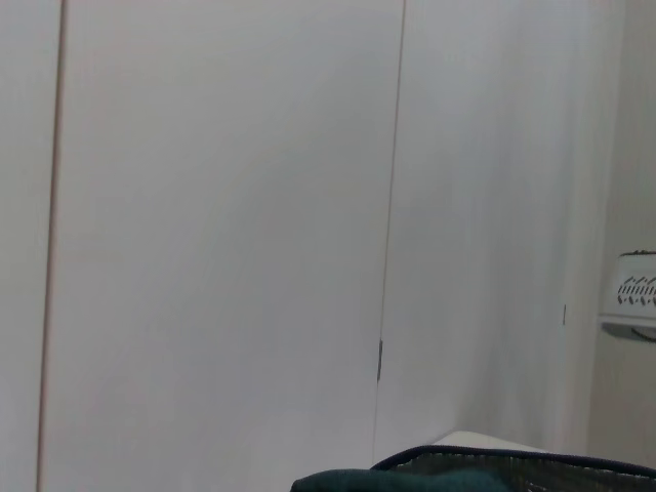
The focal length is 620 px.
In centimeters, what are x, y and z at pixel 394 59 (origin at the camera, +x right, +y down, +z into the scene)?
(7.2, -18.8, 62.3)

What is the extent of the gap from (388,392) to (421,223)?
18.9 centimetres

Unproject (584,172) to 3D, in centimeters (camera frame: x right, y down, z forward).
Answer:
(53.1, -15.4, 127.1)

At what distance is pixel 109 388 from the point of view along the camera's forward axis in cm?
38.0

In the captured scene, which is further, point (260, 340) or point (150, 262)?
point (260, 340)

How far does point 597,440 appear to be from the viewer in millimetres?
1483

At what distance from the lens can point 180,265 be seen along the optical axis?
16.46 inches

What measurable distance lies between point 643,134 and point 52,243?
1457 mm

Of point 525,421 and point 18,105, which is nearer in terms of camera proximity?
point 18,105

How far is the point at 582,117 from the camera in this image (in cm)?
122.2

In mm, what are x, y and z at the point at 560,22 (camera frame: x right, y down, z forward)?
(399, -380, 1054)

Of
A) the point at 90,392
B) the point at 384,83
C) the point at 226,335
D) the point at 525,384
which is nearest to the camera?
the point at 90,392

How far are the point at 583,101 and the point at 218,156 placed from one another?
0.990 metres

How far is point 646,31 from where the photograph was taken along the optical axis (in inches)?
57.88

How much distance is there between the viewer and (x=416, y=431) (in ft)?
2.399

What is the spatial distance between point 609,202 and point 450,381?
0.906 metres

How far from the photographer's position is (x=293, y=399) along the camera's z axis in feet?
1.744

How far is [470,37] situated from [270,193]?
1.369 ft

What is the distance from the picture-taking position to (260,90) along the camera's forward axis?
0.468 m

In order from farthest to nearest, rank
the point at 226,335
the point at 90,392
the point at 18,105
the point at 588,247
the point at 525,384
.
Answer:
the point at 588,247, the point at 525,384, the point at 226,335, the point at 90,392, the point at 18,105

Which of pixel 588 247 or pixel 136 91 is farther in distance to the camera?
pixel 588 247

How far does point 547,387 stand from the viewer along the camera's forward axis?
3.833 ft

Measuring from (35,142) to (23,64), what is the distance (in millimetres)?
40
